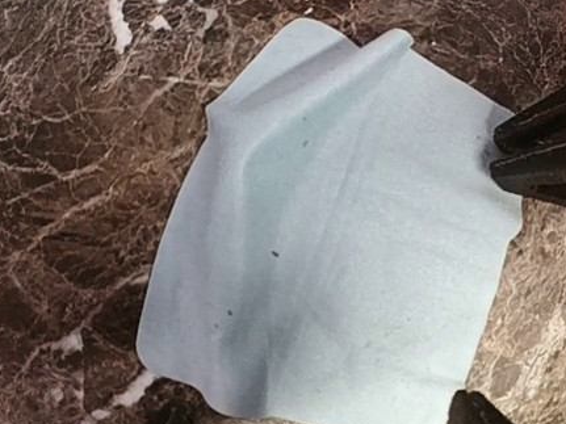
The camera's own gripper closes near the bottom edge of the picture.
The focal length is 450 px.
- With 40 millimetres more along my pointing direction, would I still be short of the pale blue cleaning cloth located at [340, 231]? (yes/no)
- Yes
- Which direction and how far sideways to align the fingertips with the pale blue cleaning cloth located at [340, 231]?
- Right by 5 millimetres
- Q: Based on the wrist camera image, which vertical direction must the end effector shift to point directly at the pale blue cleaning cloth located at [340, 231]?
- Up
